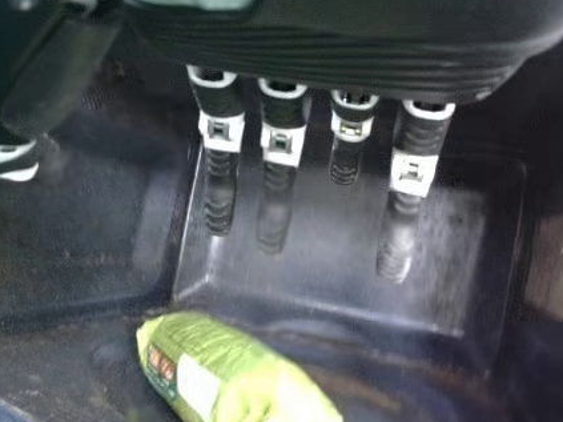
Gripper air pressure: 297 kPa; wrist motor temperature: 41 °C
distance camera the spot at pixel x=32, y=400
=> 19.6 centimeters.
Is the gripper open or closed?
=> The gripper looks open, with its fingers spread apart and holding nothing.
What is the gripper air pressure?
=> 297 kPa
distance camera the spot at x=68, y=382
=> 22.6 centimeters.
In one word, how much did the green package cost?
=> Unknown
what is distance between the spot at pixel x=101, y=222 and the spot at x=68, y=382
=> 15.3 centimeters.
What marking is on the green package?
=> The green package has a plain white patch beside a darker printed area.
